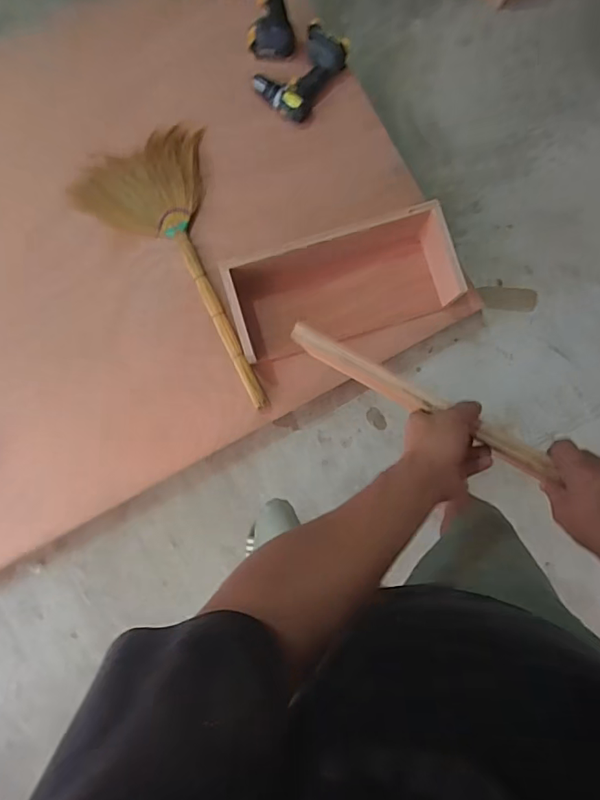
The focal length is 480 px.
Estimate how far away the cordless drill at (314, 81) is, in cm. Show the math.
Opposite edges: (329, 33), (272, 108)
True span ≈ 23.5 cm
Apparent span = √((329 − 272)² + (108 − 33)²) = 94 px
Depth = focal length × true span ÷ apparent span = 480 × 23.5 ÷ 94 = 120.0 cm
